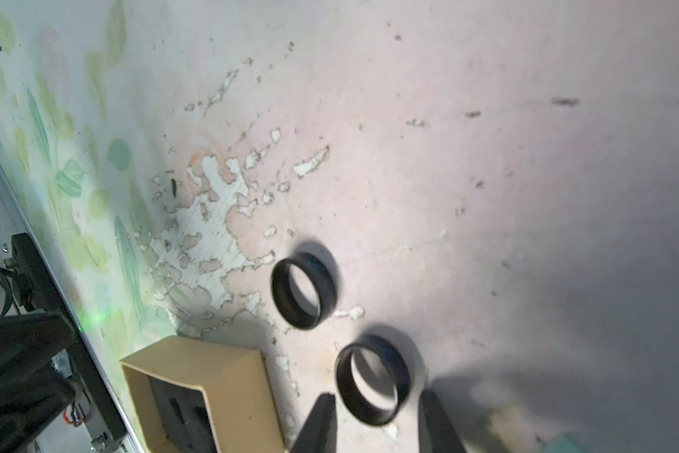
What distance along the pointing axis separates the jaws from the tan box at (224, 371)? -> about 2.4 cm
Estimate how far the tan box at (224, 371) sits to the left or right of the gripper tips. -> 5.5 cm left
